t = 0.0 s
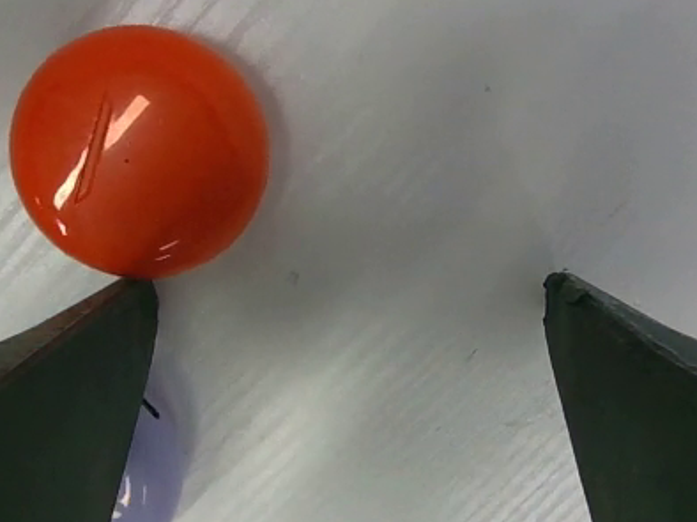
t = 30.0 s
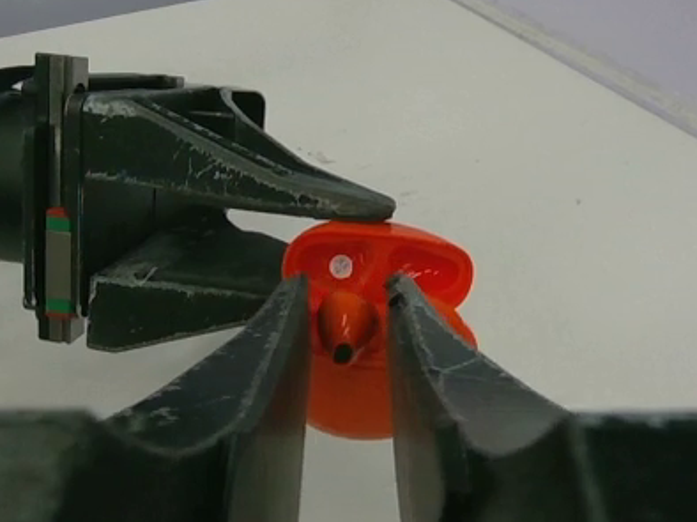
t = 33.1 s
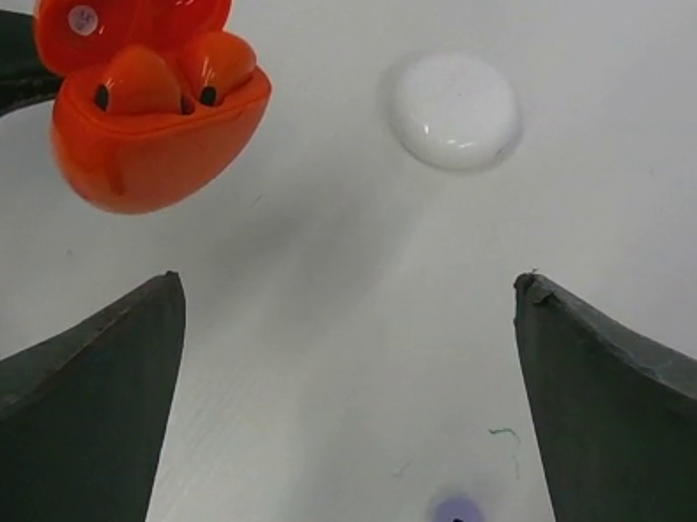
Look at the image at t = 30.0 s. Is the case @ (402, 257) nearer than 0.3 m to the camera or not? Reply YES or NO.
YES.
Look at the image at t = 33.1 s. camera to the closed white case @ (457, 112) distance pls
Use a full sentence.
The depth of the closed white case @ (457, 112) is 0.257 m.
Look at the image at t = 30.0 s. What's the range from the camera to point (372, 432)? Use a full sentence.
The image puts point (372, 432) at a depth of 0.169 m.
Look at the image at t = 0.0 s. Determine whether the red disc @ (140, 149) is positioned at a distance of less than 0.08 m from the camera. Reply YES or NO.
NO.
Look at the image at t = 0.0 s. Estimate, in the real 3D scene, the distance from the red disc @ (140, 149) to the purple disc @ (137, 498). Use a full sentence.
The red disc @ (140, 149) and the purple disc @ (137, 498) are 0.072 m apart.
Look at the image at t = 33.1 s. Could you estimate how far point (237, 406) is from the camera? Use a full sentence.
Point (237, 406) has a depth from the camera of 0.238 m.
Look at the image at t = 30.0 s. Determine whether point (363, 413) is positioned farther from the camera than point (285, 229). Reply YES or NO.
NO.
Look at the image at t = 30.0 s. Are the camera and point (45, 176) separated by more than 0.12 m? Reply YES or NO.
YES.
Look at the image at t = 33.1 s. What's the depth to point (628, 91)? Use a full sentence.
The z-distance from the camera to point (628, 91) is 0.286 m.
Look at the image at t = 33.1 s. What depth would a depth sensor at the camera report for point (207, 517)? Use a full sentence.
The distance from the camera to point (207, 517) is 0.226 m.
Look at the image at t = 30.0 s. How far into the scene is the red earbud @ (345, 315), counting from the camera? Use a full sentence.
The distance from the camera to the red earbud @ (345, 315) is 0.162 m.
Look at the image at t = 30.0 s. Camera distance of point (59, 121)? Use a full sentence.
Along the camera's viewing axis, point (59, 121) is 0.177 m out.
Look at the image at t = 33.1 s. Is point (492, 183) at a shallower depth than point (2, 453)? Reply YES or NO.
NO.
